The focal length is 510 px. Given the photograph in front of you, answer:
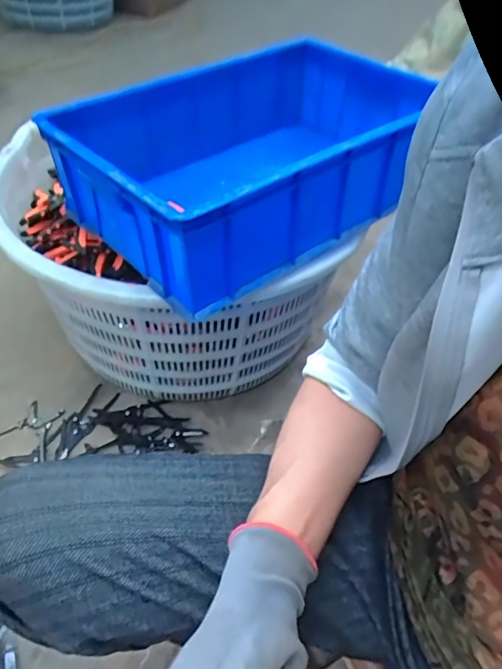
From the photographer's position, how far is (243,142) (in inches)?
33.75

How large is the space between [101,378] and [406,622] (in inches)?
26.31

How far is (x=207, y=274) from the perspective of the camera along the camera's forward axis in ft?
1.84

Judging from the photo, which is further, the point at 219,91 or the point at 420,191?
the point at 219,91

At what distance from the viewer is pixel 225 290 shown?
1.950 ft

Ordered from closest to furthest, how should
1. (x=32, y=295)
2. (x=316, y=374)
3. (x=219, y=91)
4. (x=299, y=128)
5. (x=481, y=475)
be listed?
1. (x=481, y=475)
2. (x=316, y=374)
3. (x=219, y=91)
4. (x=299, y=128)
5. (x=32, y=295)

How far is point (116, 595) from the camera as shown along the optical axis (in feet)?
1.12

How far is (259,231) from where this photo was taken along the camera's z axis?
1.876ft

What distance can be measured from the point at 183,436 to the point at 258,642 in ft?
1.97

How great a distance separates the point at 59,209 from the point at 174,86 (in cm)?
25.6

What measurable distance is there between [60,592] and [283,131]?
783 millimetres

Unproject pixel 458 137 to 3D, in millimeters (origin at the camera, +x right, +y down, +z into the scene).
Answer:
(101, -96, 247)

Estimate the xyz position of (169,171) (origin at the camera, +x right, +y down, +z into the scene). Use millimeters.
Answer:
(-127, -254, 791)

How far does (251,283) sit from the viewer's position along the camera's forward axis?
618 mm

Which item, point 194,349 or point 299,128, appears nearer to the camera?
point 194,349

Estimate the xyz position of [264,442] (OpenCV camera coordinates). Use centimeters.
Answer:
(2.3, 18.2, 85.6)

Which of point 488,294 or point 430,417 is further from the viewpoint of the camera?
point 430,417

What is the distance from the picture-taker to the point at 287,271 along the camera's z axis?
0.66 metres

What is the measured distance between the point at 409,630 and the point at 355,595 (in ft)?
0.15

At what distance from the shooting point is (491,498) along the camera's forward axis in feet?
0.83

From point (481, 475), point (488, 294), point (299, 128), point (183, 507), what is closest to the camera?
point (488, 294)

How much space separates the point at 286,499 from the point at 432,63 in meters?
1.52

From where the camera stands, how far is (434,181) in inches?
10.31
